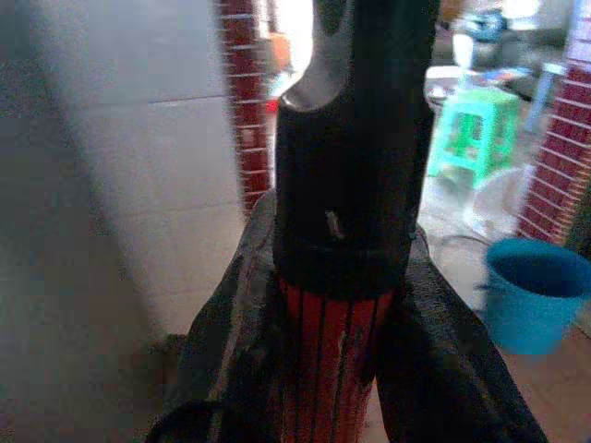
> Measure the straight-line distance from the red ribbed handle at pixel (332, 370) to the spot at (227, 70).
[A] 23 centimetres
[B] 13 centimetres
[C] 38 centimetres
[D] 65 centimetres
[D] 65 centimetres
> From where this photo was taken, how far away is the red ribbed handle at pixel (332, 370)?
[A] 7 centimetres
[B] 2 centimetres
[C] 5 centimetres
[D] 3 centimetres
[A] 7 centimetres
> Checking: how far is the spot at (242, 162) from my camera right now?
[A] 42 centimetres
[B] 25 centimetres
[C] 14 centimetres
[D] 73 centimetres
[D] 73 centimetres
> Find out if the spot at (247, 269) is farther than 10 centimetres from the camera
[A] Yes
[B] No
[B] No
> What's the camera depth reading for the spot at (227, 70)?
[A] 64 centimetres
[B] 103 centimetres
[A] 64 centimetres
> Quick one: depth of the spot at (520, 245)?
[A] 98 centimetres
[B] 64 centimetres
[A] 98 centimetres
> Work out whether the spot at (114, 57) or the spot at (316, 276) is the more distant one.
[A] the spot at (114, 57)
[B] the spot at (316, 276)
[A] the spot at (114, 57)
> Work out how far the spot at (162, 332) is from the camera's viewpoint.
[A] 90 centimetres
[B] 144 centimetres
[A] 90 centimetres
